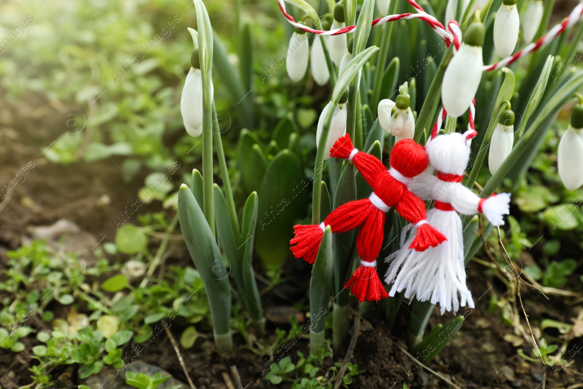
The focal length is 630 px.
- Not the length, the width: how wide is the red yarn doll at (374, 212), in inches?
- 2.4 inches
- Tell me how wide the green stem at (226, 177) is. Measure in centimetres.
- 0.4 centimetres
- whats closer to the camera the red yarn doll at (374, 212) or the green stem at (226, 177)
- The red yarn doll
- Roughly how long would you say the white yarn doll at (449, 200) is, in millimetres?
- 75 millimetres
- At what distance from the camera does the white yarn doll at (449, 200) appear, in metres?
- 0.266 metres
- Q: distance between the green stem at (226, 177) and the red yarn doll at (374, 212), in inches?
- 3.7 inches
